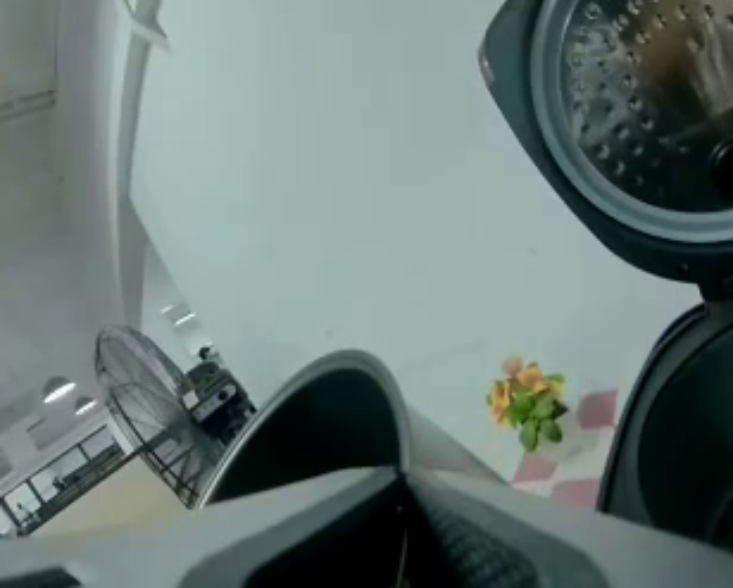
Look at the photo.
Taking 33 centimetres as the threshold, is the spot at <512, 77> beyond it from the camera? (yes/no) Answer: No.
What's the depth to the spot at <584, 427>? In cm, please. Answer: The camera's distance to the spot at <584, 427> comes out to 44.0 centimetres.
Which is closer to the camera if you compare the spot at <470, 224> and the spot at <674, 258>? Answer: Between the spot at <470, 224> and the spot at <674, 258>, the one that comes first in depth is the spot at <674, 258>.
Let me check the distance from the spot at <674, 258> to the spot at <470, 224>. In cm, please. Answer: distance from the spot at <674, 258> to the spot at <470, 224> is roughly 33.0 centimetres
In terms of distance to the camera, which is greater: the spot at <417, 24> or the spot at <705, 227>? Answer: Of the spot at <417, 24> and the spot at <705, 227>, the one with the larger depth is the spot at <417, 24>.
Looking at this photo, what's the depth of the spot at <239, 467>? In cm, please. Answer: The spot at <239, 467> sits 22.8 centimetres from the camera.
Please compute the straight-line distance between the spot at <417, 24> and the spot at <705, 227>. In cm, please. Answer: The distance of the spot at <417, 24> from the spot at <705, 227> is about 44.4 centimetres.
